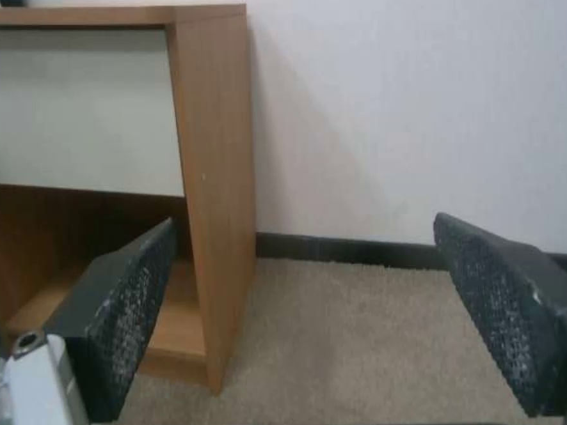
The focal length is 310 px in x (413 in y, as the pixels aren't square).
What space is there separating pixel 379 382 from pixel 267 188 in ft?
1.33

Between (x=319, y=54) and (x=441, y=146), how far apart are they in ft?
1.02

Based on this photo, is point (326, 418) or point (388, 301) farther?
point (388, 301)

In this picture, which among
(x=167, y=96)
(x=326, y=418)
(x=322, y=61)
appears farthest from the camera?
(x=322, y=61)

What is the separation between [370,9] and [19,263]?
752 mm

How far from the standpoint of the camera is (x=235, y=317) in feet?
2.06

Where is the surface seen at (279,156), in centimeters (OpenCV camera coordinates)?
(-1.0, -9.9, 73.4)

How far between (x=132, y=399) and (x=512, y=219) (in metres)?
0.86

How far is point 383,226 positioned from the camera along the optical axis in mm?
778

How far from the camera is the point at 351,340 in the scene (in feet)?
2.08

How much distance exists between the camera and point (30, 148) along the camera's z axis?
400 mm

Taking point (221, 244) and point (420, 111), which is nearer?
point (221, 244)

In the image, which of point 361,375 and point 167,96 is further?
point 361,375

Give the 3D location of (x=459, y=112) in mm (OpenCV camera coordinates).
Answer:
(371, -158, 662)

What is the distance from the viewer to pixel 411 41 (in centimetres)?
62.1

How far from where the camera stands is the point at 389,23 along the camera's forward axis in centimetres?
61.3

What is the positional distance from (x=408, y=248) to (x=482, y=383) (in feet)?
0.92

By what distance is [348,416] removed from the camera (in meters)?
0.52

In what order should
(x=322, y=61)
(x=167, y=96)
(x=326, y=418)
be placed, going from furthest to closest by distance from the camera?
1. (x=322, y=61)
2. (x=326, y=418)
3. (x=167, y=96)

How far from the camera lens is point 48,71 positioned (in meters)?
0.36

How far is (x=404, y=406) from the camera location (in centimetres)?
53.1

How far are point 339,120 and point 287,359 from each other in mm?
395

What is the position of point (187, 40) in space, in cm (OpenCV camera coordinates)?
(-11.2, -15.0, 36.1)
